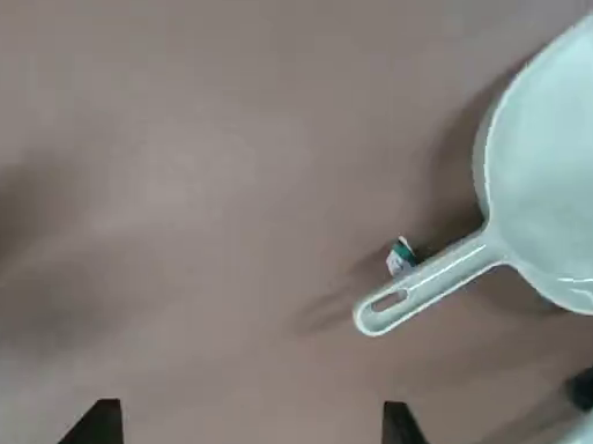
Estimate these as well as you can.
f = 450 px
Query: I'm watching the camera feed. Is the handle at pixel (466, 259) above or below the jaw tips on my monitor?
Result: In the photo, the handle at pixel (466, 259) is above the jaw tips.
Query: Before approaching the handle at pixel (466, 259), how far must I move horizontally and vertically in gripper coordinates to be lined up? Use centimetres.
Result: Aligning the claw with the handle at pixel (466, 259) in the gripper's frame takes 15.9 centimetres to the right and 2.6 centimetres up.
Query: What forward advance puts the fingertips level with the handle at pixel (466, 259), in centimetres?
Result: Counting only the direction the gripper points, the handle at pixel (466, 259) is ahead of the jaw tips by 22.1 centimetres.
